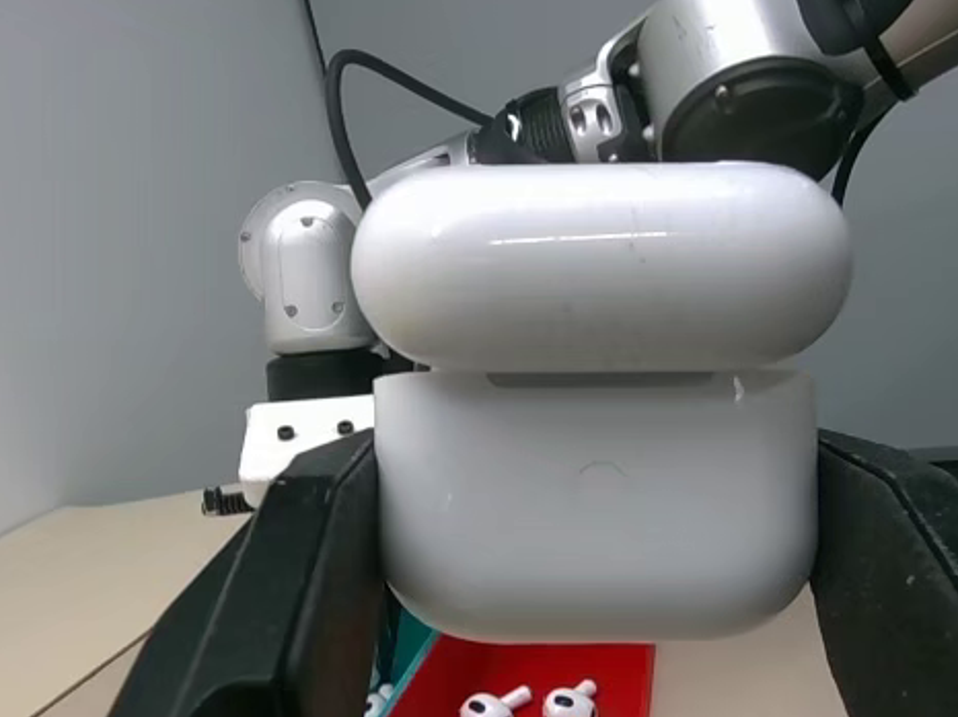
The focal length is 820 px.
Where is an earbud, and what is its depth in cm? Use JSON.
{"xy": [566, 709], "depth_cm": 28.0}
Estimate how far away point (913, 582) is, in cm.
6.9
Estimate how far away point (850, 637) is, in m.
0.083
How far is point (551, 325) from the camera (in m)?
0.079
